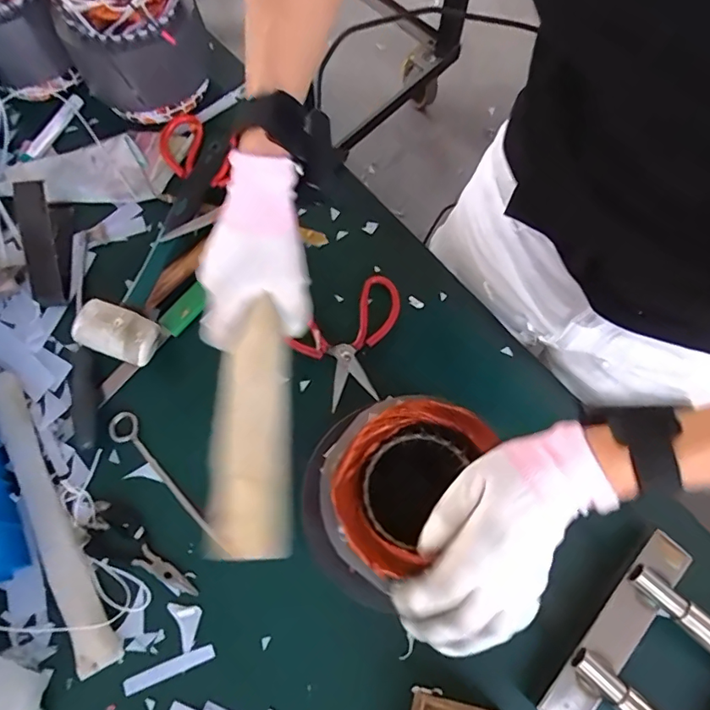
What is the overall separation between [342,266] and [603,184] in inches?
11.74

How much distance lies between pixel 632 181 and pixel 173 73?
0.506 m

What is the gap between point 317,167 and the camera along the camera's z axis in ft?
1.296

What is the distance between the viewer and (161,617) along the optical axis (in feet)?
1.461

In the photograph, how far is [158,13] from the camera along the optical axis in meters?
0.524

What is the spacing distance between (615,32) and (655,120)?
0.055 metres

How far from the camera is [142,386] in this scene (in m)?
0.513

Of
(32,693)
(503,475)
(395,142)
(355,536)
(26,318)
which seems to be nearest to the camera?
(503,475)

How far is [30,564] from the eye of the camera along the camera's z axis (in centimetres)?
44.9

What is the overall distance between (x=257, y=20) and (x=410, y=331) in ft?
1.011

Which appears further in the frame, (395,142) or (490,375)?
(395,142)

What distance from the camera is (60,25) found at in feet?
1.795

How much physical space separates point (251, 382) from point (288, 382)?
2.6cm

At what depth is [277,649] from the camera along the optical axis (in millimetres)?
438

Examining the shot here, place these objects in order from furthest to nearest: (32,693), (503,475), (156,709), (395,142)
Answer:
(395,142)
(156,709)
(32,693)
(503,475)

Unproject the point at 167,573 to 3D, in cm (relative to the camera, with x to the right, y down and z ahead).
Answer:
(-17.4, 20.4, 45.4)

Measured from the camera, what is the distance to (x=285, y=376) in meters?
0.356

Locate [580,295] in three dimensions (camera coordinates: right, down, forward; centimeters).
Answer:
(19.3, -5.0, 41.7)

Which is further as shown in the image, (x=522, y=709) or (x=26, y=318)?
(x=26, y=318)

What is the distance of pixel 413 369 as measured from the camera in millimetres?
525

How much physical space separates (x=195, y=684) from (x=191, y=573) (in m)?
0.092

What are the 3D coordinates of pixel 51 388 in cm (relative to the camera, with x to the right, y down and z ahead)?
(-31.1, 3.4, 51.0)

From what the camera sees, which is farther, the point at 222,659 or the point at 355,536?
the point at 222,659
